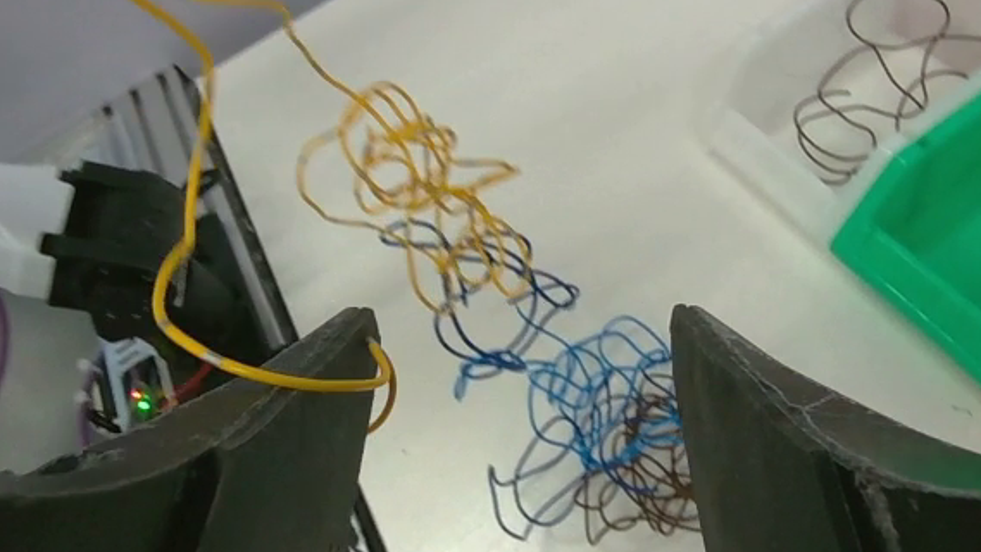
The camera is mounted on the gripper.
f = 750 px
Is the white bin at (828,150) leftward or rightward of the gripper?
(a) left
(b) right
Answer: (b) right
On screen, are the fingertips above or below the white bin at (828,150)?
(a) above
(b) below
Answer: (b) below
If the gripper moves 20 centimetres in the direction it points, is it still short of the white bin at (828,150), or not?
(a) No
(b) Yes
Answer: (b) Yes
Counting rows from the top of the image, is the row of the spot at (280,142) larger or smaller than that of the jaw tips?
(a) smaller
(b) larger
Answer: (a) smaller
